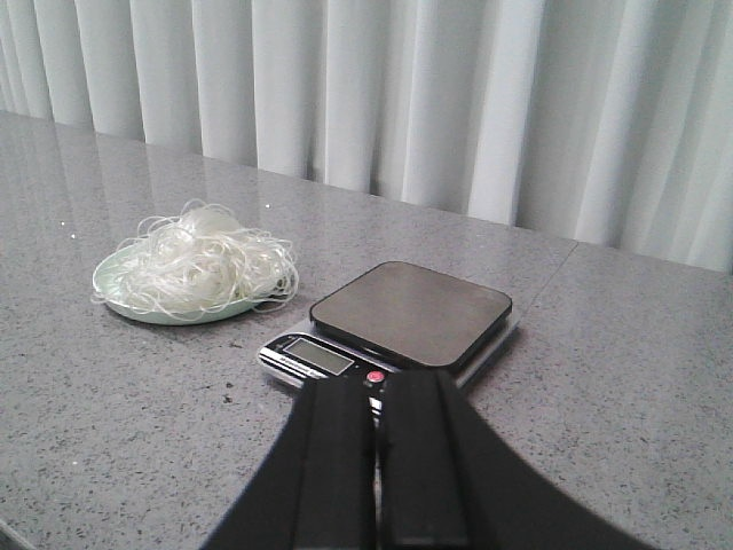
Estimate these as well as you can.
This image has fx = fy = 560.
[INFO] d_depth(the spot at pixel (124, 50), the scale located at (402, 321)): 611 mm.
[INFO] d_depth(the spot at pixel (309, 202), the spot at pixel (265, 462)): 750 mm.
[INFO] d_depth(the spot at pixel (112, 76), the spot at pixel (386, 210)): 284 mm.
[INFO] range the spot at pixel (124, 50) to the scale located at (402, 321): 899 mm.
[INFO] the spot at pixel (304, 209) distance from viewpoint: 804 mm.
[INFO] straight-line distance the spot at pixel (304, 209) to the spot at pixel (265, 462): 734 mm.
